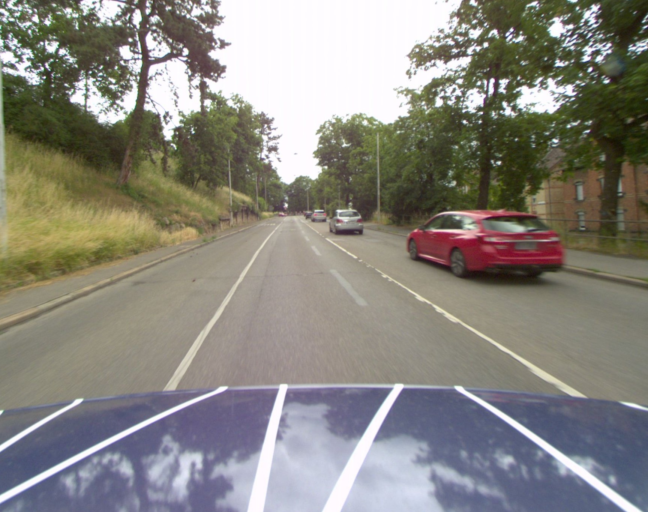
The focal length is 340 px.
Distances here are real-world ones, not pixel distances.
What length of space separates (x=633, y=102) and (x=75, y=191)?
871 inches

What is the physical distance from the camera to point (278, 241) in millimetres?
18535

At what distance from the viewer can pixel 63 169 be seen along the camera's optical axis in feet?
53.9

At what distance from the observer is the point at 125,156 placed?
72.6 ft

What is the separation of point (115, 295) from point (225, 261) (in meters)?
4.53

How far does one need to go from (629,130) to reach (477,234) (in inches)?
327

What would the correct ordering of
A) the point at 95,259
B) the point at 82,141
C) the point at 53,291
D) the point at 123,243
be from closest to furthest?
the point at 53,291 → the point at 95,259 → the point at 123,243 → the point at 82,141

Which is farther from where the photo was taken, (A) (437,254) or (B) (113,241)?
(B) (113,241)

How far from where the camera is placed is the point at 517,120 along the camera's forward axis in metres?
19.8

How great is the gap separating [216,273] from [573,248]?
785cm

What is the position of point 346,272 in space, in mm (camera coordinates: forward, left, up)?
(9404, -546, -402)

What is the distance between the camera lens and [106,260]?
1011 centimetres

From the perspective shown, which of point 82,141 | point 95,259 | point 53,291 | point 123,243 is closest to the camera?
point 53,291

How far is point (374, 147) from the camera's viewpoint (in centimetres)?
3976

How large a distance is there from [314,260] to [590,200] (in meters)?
39.9

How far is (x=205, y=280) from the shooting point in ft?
28.1

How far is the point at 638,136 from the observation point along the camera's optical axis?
1092 centimetres

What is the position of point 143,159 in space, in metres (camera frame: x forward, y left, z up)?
(23.54, 13.64, 7.20)

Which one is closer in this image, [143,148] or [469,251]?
[469,251]

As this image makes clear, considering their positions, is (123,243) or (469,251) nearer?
(469,251)

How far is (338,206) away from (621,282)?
57.9 metres

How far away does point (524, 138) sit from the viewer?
15.9 m

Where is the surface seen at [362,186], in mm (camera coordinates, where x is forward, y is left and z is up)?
(44073, -4718, 9016)
